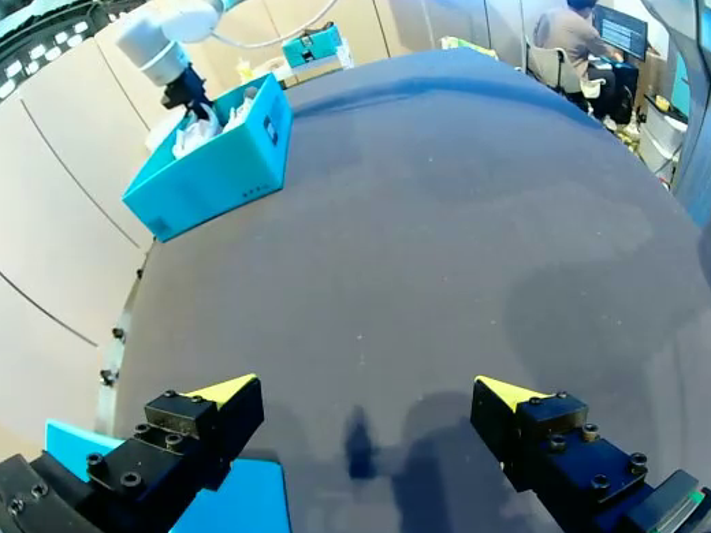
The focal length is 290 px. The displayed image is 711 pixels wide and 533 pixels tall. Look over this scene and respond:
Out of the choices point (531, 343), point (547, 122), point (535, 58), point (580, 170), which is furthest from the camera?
point (535, 58)

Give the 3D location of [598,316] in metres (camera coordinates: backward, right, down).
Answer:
(-0.211, 0.243, 0.049)

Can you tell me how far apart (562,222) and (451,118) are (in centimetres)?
30.4

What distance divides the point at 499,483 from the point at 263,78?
85.3 centimetres

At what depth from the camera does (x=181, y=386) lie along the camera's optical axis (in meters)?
0.30

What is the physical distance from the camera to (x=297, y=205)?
432mm

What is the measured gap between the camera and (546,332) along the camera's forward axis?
0.737 feet

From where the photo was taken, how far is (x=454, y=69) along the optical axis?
25.38 inches

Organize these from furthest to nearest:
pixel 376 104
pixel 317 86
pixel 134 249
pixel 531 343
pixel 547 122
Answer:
pixel 134 249 → pixel 317 86 → pixel 376 104 → pixel 547 122 → pixel 531 343

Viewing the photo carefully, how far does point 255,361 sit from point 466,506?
25.8 cm

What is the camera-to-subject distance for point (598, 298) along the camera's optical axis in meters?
0.22

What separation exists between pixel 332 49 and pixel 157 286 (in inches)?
61.08

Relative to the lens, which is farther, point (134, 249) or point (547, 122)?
point (134, 249)

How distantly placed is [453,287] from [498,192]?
15.9 centimetres

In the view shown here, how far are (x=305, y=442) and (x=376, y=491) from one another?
0.08 m

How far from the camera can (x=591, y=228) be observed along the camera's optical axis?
0.27 m

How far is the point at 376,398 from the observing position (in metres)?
0.24

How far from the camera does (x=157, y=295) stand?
16.46 inches

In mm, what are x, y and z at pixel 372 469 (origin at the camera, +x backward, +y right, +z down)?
(-203, 13, 173)

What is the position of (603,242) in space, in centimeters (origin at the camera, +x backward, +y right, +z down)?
(-25.0, 29.5, -3.1)

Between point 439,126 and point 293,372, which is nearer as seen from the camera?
point 293,372

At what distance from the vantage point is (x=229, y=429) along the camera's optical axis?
0.251 ft

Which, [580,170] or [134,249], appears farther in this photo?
[134,249]
